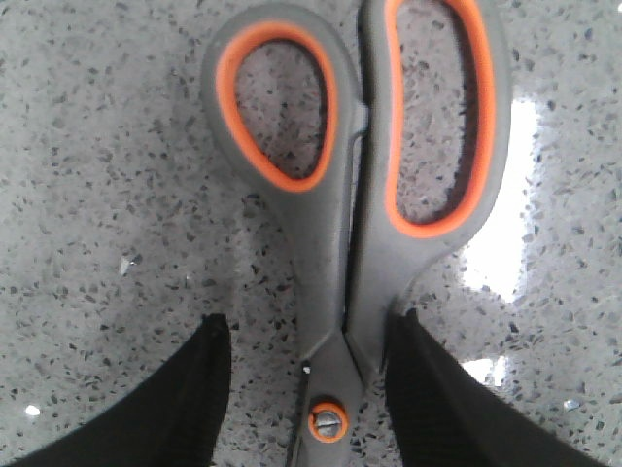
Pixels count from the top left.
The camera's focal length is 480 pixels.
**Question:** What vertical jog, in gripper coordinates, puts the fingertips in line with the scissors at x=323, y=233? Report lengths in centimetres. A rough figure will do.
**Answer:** 2 up

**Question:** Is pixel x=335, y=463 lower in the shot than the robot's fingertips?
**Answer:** Yep

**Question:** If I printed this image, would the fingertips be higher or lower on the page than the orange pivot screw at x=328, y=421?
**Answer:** Higher

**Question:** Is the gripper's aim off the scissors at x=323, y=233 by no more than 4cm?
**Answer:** Yep

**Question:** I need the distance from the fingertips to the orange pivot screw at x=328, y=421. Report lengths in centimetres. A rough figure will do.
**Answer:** 3

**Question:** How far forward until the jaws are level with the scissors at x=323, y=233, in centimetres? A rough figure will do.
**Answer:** 2

